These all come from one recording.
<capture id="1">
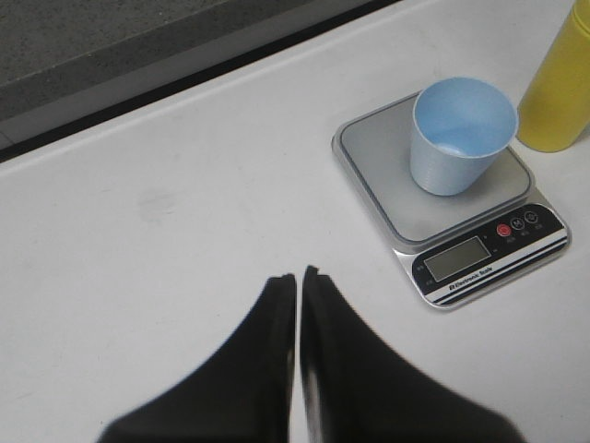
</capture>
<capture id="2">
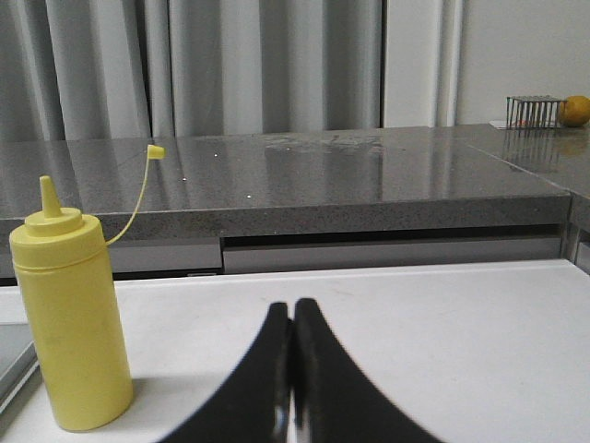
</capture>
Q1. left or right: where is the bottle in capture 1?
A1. right

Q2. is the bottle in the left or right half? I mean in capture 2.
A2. left

